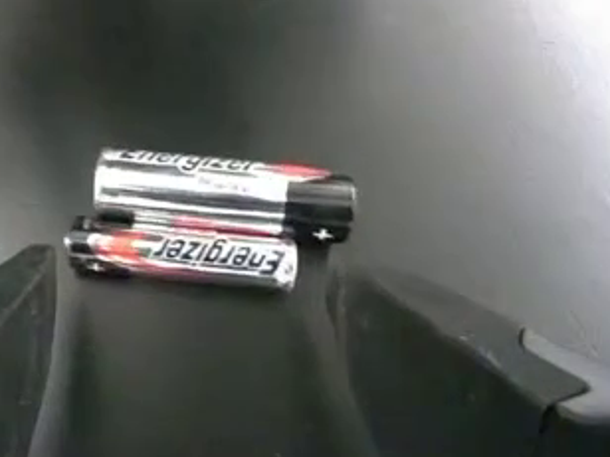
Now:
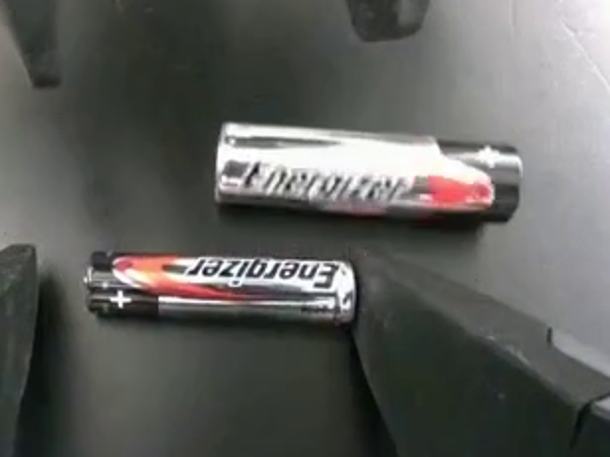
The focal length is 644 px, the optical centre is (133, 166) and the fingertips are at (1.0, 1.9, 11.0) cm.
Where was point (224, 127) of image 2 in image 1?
[102, 150]
